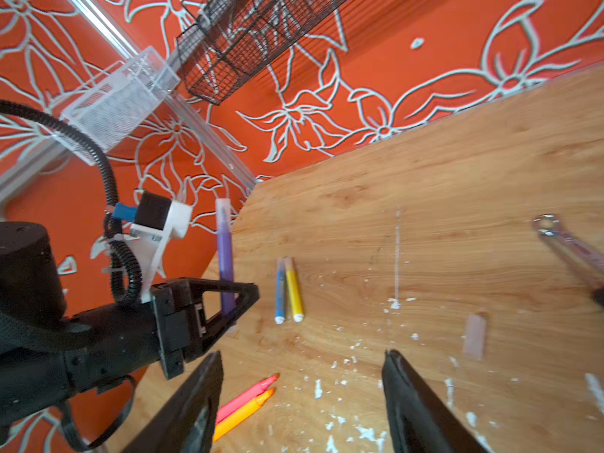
(1) Give me the difference in range between point (275, 155) and the loose cap @ (475, 339), the first being farther.
(1) 29.2 cm (2) 8.7 cm (3) 15.9 cm (4) 53.6 cm
Solution: 4
(2) What distance is there between point (179, 197) and the loose cap @ (475, 339)?
(1) 327.4 cm (2) 156.4 cm (3) 74.7 cm
Solution: 3
(3) Check whether the distance from the camera to point (521, 392) exceeds 9 cm.
(1) No (2) Yes
Solution: 2
(4) Which has the lower depth value, point (162, 94) or point (179, 197)?
(1) point (162, 94) (2) point (179, 197)
Solution: 1
